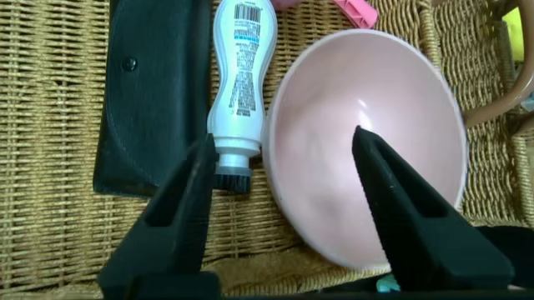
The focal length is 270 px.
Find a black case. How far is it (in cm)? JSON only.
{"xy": [154, 115], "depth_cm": 16.5}
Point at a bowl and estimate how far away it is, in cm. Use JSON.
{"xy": [362, 80], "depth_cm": 20.2}
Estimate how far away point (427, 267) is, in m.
0.070
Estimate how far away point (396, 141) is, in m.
0.219
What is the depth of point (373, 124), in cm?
22.5
